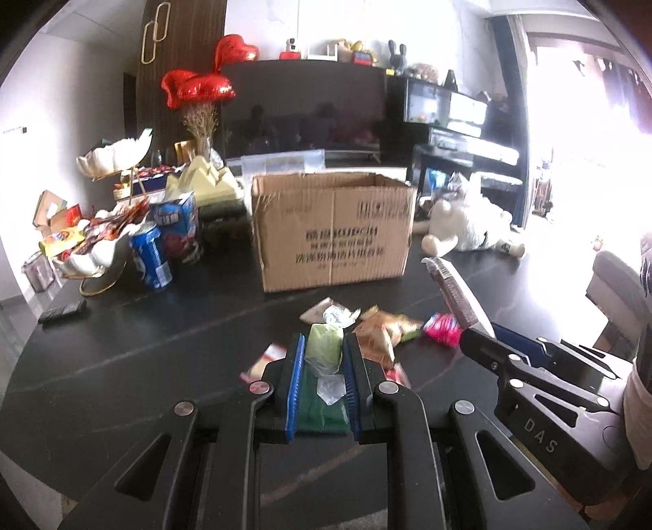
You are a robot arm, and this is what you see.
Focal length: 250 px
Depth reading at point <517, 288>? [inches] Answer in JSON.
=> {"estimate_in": 15.4}
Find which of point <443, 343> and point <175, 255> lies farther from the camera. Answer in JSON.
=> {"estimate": "point <175, 255>"}
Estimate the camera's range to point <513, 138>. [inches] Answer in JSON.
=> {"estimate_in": 62.3}
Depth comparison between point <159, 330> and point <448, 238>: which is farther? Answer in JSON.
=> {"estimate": "point <448, 238>"}
